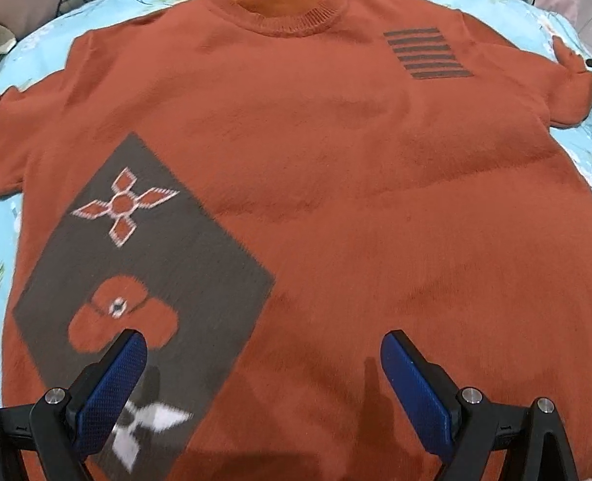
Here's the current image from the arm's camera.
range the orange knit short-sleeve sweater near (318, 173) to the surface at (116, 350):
15cm
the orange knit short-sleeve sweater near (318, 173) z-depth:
19cm
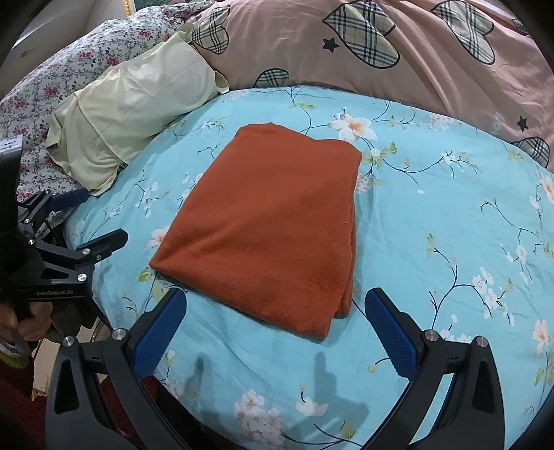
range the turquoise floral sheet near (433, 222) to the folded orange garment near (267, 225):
23cm
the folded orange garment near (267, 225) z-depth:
25cm
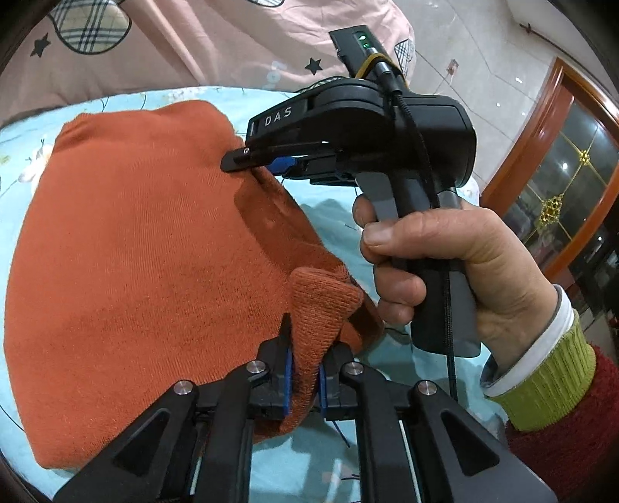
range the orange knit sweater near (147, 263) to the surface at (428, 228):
15cm
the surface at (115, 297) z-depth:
10cm
